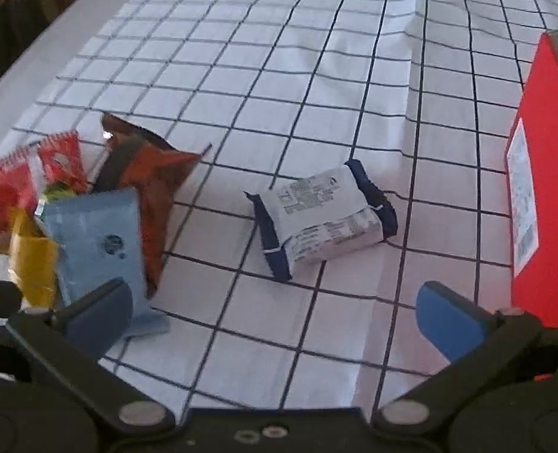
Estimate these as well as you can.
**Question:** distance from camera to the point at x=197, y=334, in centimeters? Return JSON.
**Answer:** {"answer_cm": 24.4}

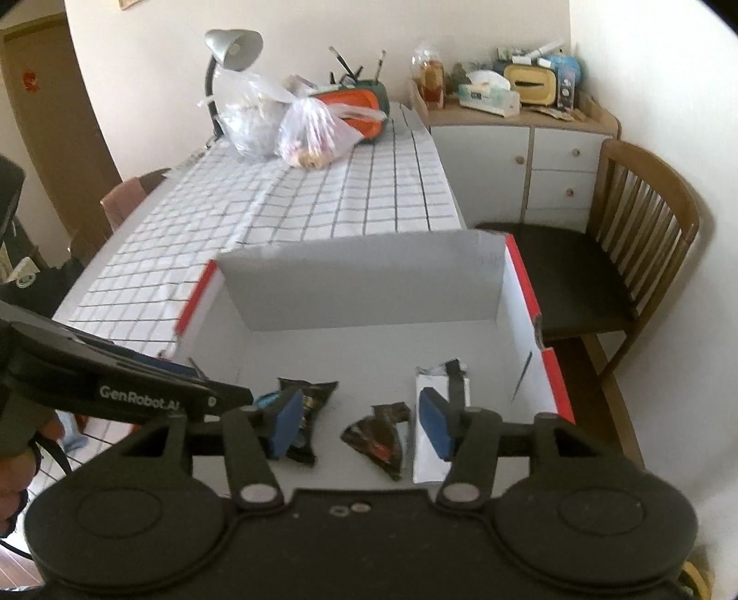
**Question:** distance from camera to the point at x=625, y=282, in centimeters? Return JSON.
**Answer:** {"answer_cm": 75.5}

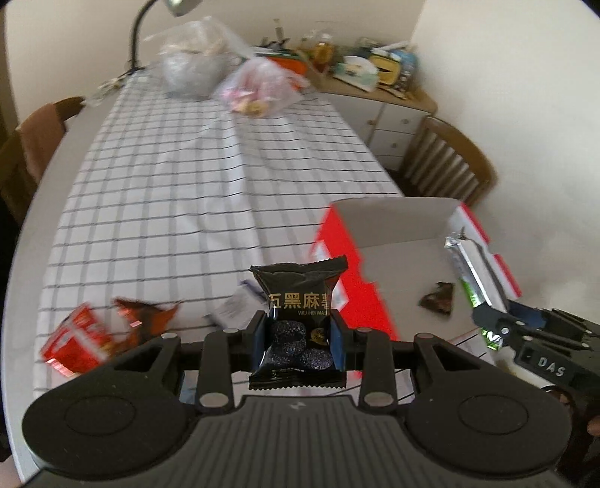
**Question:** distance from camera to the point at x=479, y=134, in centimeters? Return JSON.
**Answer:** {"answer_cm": 90.2}

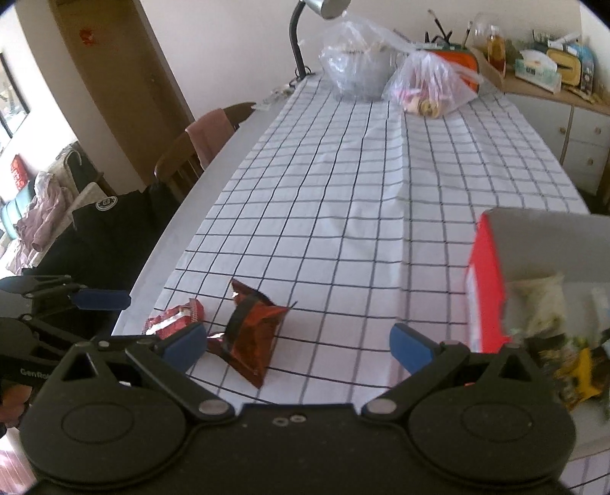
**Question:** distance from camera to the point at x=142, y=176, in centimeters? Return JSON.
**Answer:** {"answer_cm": 206.4}

